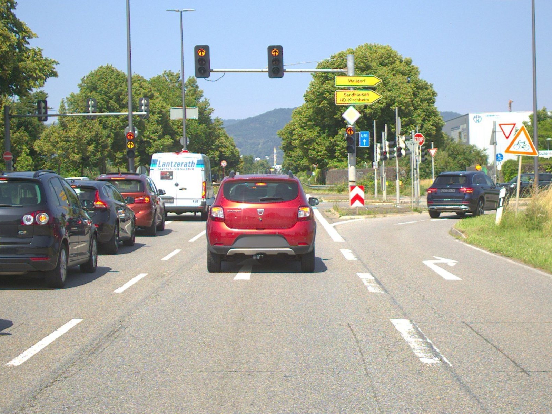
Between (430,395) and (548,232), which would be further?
(548,232)

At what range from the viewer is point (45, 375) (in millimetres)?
9079

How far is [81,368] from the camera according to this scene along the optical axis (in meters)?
9.47

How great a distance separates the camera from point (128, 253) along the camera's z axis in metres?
22.9

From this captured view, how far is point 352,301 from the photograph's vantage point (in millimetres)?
14430

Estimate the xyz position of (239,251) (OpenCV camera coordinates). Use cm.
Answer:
(-56, 68, 1811)

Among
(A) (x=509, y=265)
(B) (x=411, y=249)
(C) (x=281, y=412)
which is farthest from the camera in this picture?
(B) (x=411, y=249)

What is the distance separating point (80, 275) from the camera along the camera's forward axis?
58.6 feet

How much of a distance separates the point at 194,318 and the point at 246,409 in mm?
5089

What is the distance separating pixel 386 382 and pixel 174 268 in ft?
35.3

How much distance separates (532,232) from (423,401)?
2054 cm

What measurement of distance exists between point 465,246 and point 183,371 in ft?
54.4

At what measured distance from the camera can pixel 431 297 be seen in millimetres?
14842

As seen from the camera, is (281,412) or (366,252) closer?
(281,412)

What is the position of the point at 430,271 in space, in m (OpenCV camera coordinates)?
(2.46, 1.02, 18.84)

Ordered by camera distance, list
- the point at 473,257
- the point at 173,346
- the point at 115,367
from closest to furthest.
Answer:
the point at 115,367, the point at 173,346, the point at 473,257

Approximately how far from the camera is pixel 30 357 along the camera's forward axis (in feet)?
32.5

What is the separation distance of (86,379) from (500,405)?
315cm

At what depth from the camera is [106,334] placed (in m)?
11.4

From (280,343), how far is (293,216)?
24.4 ft

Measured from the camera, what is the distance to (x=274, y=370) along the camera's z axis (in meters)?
9.32

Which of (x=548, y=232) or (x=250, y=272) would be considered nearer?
(x=250, y=272)

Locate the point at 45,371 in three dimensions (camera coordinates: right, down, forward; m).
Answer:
(-1.78, 1.26, 9.16)
